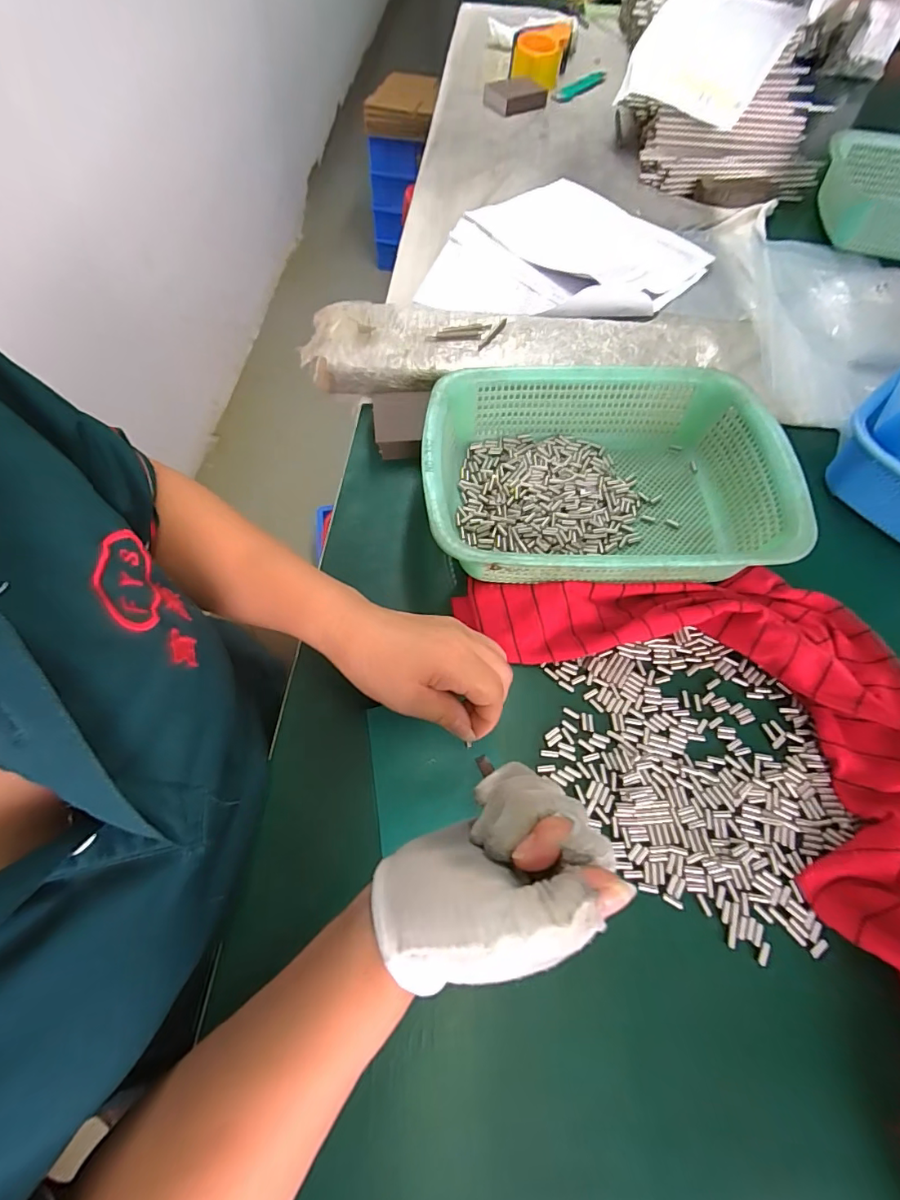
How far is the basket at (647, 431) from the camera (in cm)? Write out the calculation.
Opposite edges: (421, 480), (806, 480)
True size ≈ 34.5 cm
Size in the image = 806 − 421 = 385 px
Focal length ≈ 480 px
Distance = focal length × true size ÷ size in the image = 480 × 34.5 ÷ 385 = 43.0 cm
